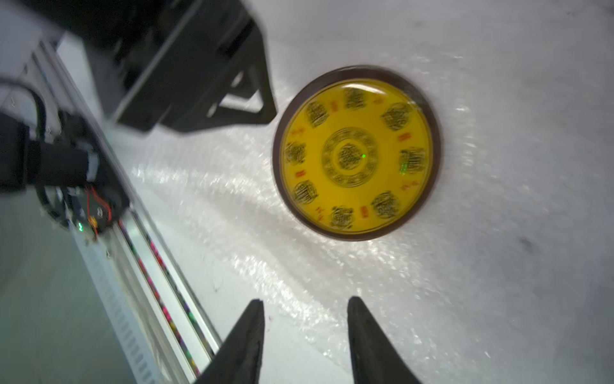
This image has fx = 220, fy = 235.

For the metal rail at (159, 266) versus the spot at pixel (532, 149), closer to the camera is the spot at pixel (532, 149).
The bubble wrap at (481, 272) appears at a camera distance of 18 centimeters.
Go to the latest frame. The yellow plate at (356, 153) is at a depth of 21 centimeters.
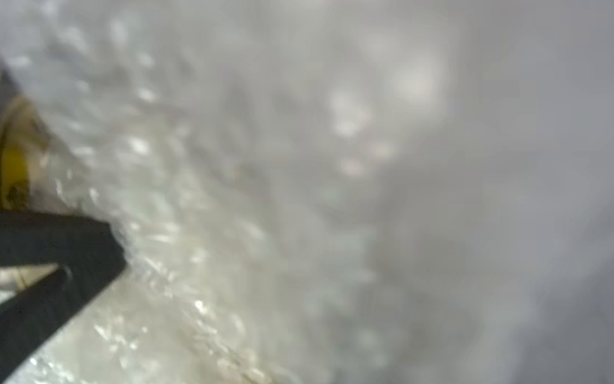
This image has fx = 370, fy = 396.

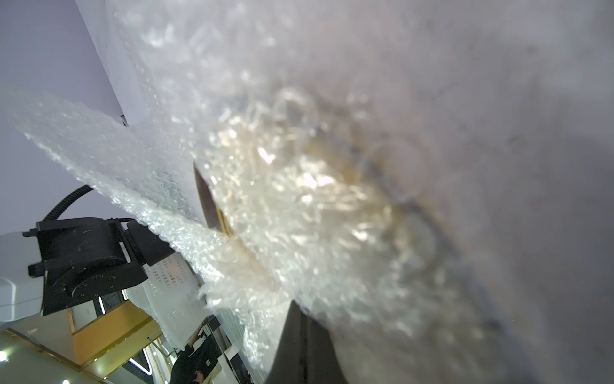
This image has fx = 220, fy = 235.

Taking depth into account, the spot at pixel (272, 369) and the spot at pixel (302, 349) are 1 centimeter apart.
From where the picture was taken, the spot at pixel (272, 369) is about 6 centimeters away.
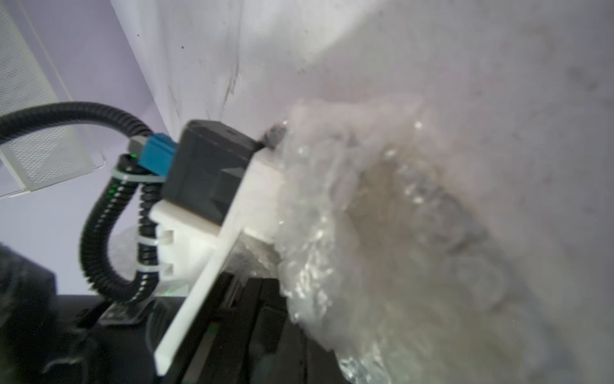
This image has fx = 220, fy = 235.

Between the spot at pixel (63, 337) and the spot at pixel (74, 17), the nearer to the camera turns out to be the spot at pixel (63, 337).
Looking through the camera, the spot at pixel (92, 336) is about 10 centimeters away.
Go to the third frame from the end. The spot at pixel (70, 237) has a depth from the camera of 10 centimeters.
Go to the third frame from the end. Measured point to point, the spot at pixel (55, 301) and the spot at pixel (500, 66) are 12 centimeters apart.
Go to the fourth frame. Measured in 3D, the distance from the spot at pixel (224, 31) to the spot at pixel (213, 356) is 16 centimeters.
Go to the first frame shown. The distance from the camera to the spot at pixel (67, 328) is 34 centimeters.
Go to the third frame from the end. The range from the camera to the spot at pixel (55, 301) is 10 centimeters.
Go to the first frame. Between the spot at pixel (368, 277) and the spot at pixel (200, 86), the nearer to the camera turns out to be the spot at pixel (200, 86).
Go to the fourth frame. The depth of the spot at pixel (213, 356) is 8 centimeters.
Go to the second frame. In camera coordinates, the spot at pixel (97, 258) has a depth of 11 centimeters.
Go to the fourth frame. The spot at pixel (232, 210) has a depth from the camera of 8 centimeters.
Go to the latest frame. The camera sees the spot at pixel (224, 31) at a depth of 13 centimeters.
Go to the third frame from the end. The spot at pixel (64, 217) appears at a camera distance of 10 centimeters.
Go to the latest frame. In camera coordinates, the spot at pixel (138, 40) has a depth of 35 centimeters.
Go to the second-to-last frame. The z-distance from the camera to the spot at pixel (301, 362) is 6 centimeters.
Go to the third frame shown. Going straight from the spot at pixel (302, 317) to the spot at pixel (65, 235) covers 28 centimeters.
